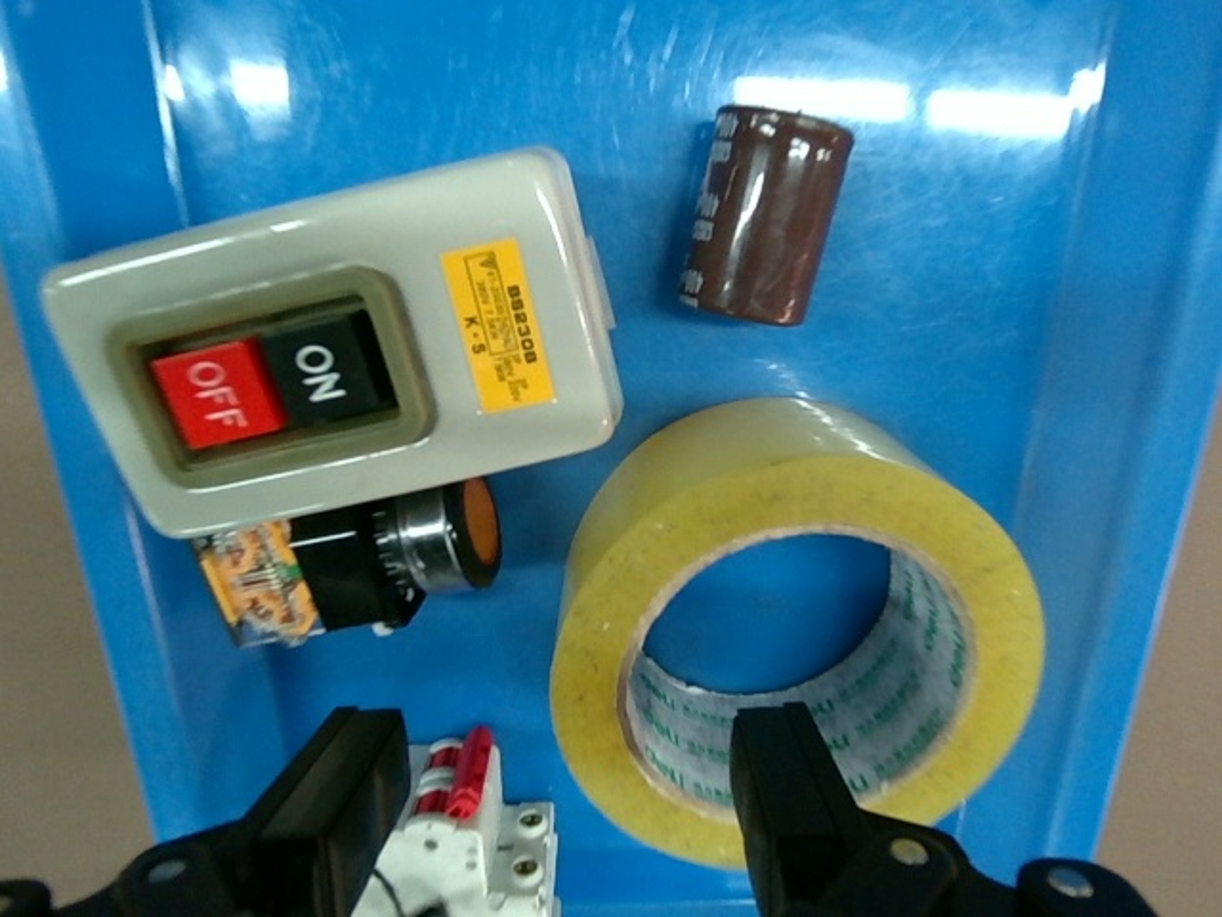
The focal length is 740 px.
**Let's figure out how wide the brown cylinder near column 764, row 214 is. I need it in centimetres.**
about 2.8 cm

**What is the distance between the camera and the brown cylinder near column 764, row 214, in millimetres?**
about 154 mm

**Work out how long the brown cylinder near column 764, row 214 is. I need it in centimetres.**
about 4.2 cm

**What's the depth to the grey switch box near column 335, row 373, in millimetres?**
about 135 mm

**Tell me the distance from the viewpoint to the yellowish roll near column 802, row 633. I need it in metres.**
about 0.218 m

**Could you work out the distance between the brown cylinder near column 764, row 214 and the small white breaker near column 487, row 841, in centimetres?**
about 17.9 cm

